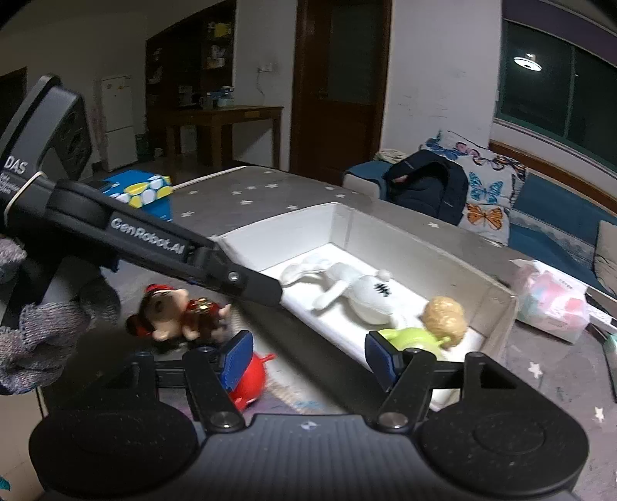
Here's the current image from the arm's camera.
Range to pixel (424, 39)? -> 1.382m
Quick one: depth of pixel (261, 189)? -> 0.650m
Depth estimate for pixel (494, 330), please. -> 0.268m
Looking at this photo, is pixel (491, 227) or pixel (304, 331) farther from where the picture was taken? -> pixel (491, 227)
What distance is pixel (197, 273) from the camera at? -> 0.123m
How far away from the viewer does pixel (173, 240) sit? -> 0.115m
